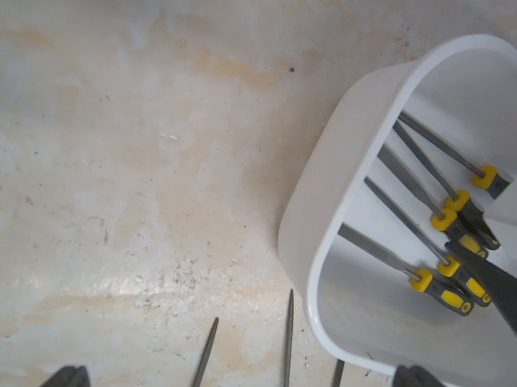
Operator: Is the white storage box seen at (471, 89) left or right of the gripper, and by how much? Give it in cm. Tell me briefly.
Robot: 13.9 centimetres right or so.
Operator: How far forward along the gripper's pointing direction does the white storage box seen at (471, 89) sit relative to the gripper's fingertips? Give it in cm. Tell me briefly.
Robot: About 12.9 centimetres.
